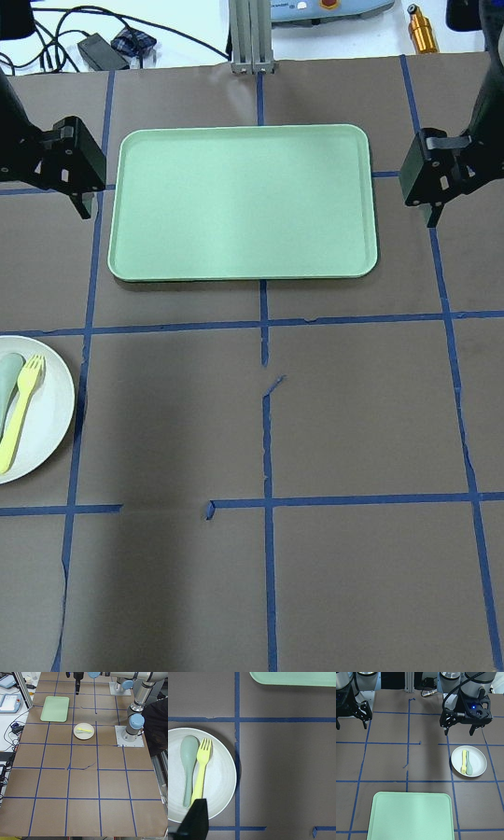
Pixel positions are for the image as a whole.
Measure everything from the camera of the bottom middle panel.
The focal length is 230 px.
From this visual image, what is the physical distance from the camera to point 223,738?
1.579ft

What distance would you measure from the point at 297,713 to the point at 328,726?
69 millimetres

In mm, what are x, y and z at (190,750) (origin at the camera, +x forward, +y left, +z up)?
(468, 122, 12)

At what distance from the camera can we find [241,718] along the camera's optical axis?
470 mm

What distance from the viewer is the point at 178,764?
0.495 meters

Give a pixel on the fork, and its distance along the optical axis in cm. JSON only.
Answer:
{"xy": [201, 773], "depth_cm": 47.8}

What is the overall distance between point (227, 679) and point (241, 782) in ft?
0.698

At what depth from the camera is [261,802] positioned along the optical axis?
50.5 centimetres

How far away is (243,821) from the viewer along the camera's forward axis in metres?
0.515

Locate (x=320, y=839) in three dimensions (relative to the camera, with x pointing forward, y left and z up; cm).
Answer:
(51.6, -15.2, -18.4)

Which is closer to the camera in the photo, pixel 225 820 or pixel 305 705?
pixel 305 705

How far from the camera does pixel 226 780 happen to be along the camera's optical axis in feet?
1.601

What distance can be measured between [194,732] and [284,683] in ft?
0.660

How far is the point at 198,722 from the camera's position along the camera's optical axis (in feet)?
1.561

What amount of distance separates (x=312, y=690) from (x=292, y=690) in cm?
3.9

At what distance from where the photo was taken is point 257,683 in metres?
0.454

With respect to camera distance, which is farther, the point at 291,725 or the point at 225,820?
the point at 225,820
